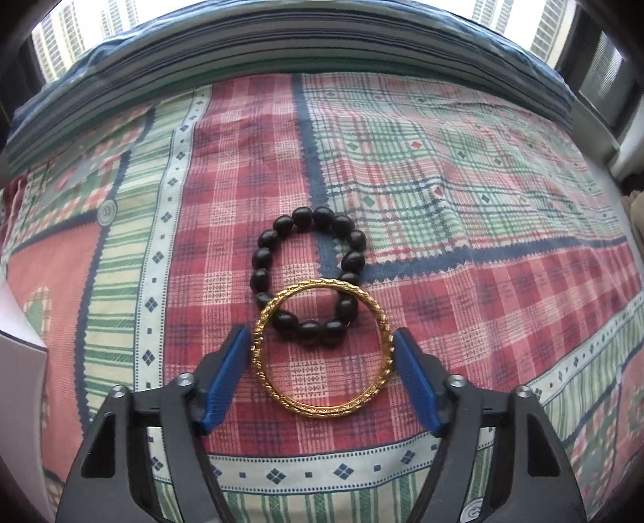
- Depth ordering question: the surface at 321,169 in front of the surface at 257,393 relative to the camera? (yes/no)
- no
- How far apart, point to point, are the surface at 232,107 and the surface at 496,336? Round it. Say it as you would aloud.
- twenty-nine centimetres
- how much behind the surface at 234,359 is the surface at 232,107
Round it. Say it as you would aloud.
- ten centimetres
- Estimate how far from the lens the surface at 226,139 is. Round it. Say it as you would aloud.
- eighteen centimetres
